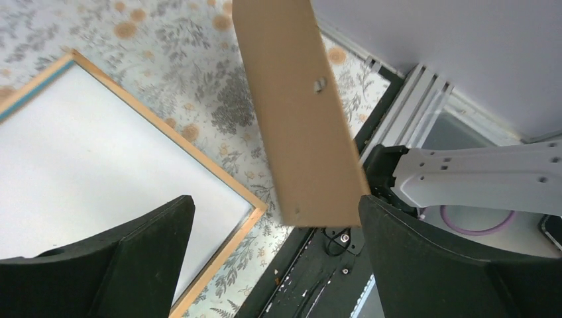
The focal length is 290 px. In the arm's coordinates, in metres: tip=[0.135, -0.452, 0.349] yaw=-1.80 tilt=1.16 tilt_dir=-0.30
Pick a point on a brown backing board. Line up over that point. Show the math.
Brown backing board: pixel (311, 150)
Spot straight below the gripper: (248, 229)
Offset right in the picture ≈ 0.051 m
Offset up in the picture ≈ 0.068 m
Picture right, in the arm's axes = (cos(yaw), sin(yaw)) = (cos(-1.80), sin(-1.80)) = (-0.227, -0.974)
Picture up, in the arm's axes = (-sin(yaw), cos(yaw)) = (0.974, -0.227)
Move = offset right * picture right + offset up * picture up = 0.051 * (-0.227, -0.974) + 0.068 * (0.974, -0.227) = (0.055, -0.065) m
Goal = tip + move = (0.135, -0.452) + (0.055, -0.065) = (0.190, -0.517) m
Length of the move = sqrt(0.055^2 + (-0.065)^2) = 0.085 m
Lined up to begin with (within 0.02 m)? 0.085 >= 0.02, so no
